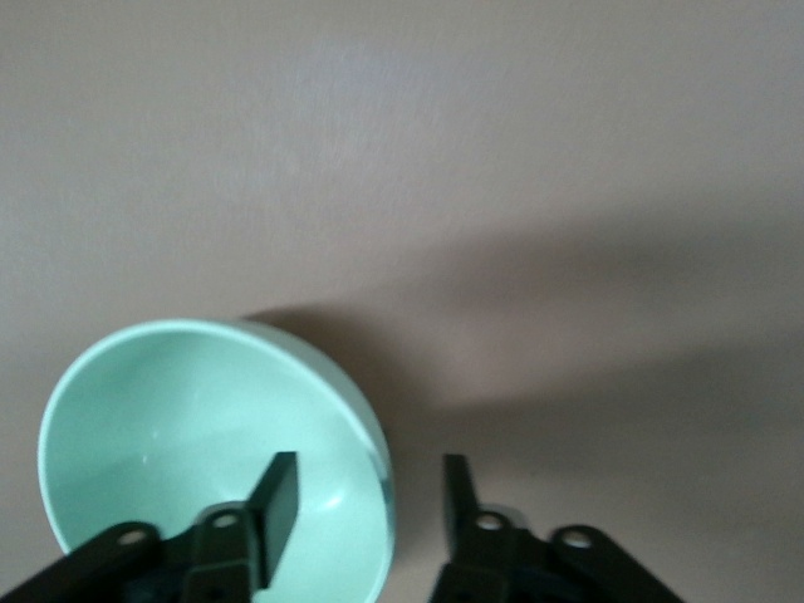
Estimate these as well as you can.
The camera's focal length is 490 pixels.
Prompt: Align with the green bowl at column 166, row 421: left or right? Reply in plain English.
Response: With the gripper as reference, the green bowl at column 166, row 421 sits to the left.

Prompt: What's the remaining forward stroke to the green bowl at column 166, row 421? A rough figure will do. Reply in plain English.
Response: In the pointing direction, the distance still to close between the jaws and the green bowl at column 166, row 421 is 5 cm.

